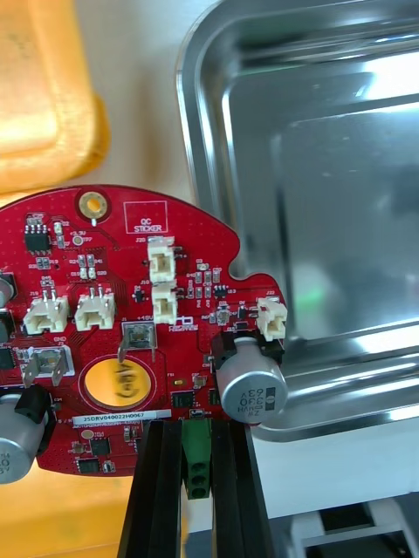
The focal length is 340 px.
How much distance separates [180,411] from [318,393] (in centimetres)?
17.2

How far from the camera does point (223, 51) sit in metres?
0.175

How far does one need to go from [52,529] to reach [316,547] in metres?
0.443

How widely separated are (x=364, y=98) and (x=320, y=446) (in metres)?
0.254

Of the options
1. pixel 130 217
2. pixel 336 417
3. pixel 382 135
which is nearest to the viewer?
pixel 130 217

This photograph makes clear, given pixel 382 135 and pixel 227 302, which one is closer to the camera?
pixel 227 302

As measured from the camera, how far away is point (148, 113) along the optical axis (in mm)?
198

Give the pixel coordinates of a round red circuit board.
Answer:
(131, 323)

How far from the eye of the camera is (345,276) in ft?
0.761

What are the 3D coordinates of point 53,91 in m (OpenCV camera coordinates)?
(-0.057, -0.069, 0.131)

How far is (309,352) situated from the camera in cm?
24.6

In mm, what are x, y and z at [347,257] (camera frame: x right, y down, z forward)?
(98, -9, 229)

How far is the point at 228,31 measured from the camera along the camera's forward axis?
0.540 ft

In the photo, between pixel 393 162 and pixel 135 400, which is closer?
pixel 135 400

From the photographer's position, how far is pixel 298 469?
0.277m

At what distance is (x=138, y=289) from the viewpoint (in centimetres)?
9.3

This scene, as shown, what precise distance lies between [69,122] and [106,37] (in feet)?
0.282

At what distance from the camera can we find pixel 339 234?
0.224 m
